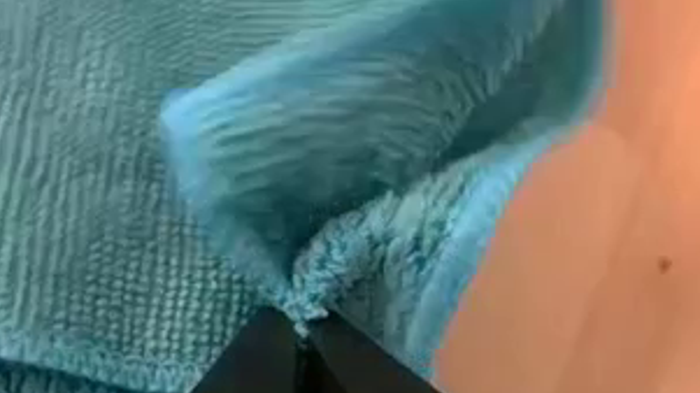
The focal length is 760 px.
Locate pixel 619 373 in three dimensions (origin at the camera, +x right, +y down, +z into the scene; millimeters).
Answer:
(52, 35, 154)

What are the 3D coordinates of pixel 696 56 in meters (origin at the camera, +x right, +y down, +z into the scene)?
(0.072, -0.029, 0.172)

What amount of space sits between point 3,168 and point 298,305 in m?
0.051

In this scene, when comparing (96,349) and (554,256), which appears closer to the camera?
(96,349)

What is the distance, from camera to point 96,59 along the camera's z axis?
0.400 ft

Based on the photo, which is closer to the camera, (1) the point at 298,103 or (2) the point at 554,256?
(1) the point at 298,103

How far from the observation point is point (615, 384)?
154 millimetres

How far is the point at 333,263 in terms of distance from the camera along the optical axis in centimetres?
10.9

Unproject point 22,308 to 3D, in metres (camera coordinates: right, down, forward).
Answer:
(-0.050, 0.017, 0.107)

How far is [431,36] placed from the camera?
123mm

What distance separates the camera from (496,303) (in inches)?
5.82

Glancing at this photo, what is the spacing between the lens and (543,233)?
0.504 feet

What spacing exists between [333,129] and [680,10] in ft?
0.320

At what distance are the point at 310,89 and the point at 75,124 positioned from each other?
0.039 metres

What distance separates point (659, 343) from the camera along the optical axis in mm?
159

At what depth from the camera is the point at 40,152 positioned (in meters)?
0.115

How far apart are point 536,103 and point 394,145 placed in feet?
0.100

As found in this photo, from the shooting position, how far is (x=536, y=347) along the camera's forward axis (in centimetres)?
14.9

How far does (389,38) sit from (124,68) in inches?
1.73

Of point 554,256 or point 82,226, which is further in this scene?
point 554,256
